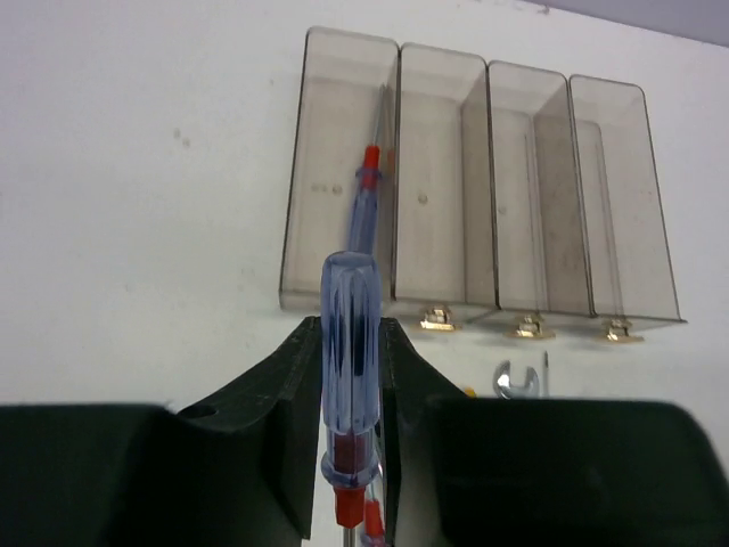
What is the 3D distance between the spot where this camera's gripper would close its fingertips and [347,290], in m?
0.023

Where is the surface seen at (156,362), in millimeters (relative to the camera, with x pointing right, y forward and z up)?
(-152, 320, -60)

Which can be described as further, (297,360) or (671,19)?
(671,19)

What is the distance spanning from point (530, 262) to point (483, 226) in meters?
0.061

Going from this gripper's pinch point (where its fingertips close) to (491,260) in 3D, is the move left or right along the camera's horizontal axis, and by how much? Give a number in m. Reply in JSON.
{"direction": "right", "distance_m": 0.103}

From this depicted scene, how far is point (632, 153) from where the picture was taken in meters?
0.407

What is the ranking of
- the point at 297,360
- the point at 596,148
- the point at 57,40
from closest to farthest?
1. the point at 297,360
2. the point at 57,40
3. the point at 596,148

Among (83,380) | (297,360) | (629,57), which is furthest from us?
(629,57)

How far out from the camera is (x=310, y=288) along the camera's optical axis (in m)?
0.354

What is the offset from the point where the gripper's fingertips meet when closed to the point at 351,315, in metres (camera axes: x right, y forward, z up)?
(0.001, -0.018, 0.006)

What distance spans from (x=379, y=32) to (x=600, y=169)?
261 mm

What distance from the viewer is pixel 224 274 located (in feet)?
1.136

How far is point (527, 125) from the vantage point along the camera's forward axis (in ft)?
1.446

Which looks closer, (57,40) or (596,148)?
(57,40)

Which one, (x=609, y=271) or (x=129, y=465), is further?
(x=609, y=271)

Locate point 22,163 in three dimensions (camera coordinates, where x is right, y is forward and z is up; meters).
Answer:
(-0.266, 0.338, 0.090)

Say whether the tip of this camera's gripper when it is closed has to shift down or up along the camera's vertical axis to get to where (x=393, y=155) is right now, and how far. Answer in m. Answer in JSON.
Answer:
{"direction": "up", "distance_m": 0.119}

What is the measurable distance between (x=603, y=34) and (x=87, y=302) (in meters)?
0.591

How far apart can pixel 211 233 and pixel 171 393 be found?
12.5 centimetres

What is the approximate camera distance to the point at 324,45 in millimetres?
364

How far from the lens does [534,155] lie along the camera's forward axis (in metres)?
0.433

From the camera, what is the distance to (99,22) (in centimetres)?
38.3

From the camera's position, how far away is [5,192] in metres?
0.330

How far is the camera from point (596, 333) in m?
0.381

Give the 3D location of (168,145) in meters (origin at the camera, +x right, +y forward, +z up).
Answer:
(-0.165, 0.365, 0.111)

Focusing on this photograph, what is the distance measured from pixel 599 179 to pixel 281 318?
341mm

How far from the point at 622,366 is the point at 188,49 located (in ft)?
1.569
